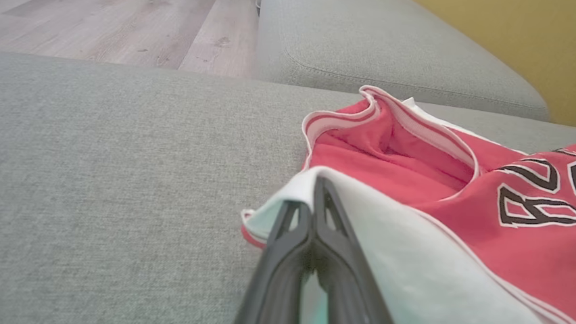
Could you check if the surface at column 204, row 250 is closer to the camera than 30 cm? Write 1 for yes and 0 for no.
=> 1
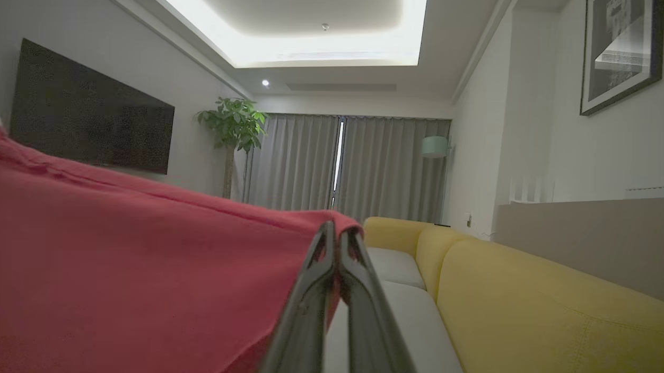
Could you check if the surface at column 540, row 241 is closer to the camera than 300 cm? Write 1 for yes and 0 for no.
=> 1
